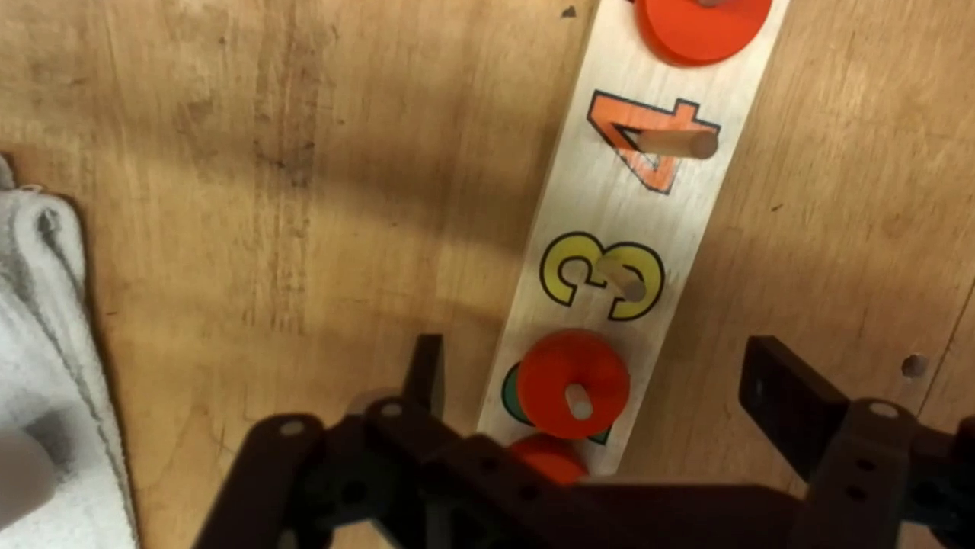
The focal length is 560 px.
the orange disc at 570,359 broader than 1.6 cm Yes
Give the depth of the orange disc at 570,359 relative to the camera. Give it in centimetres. 18.2
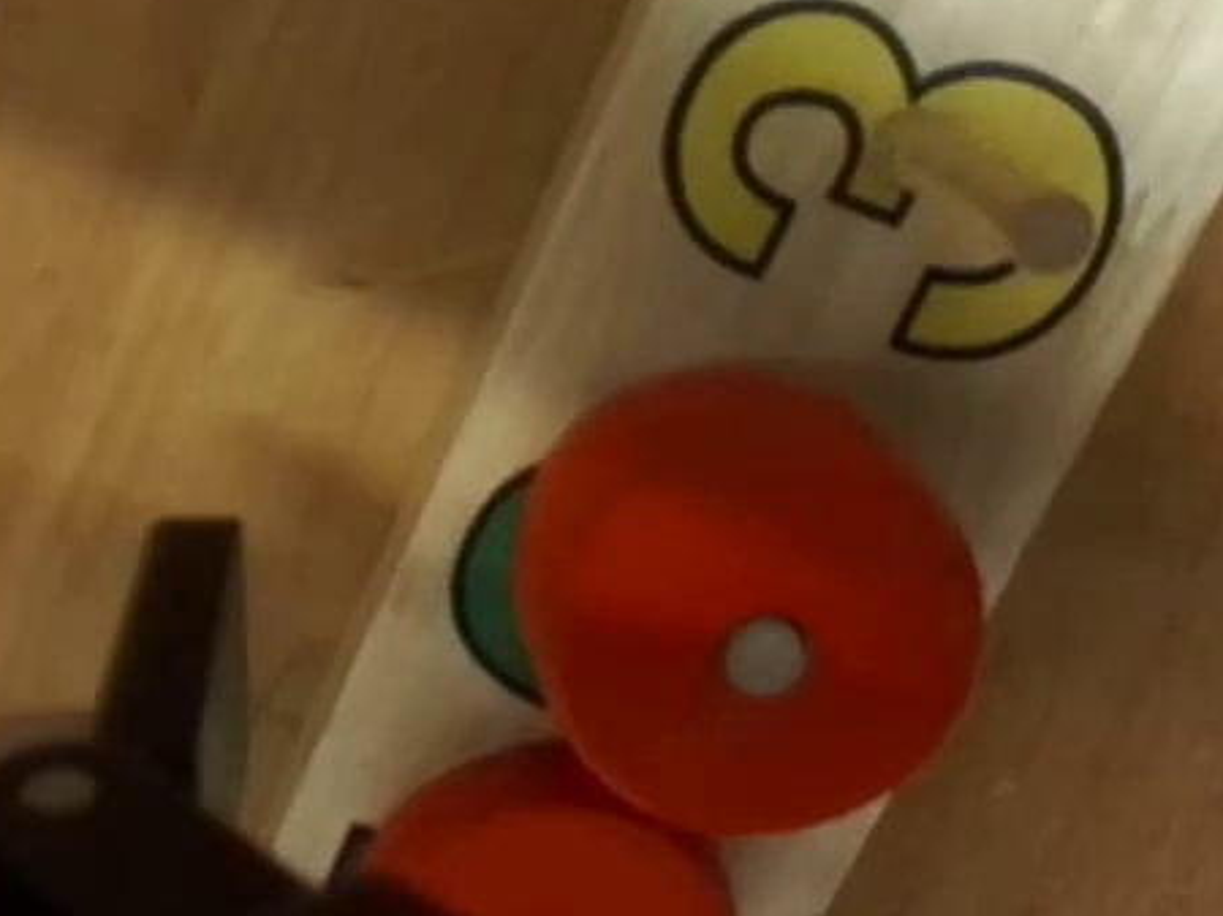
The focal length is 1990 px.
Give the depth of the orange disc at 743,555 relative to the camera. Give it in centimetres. 16.1
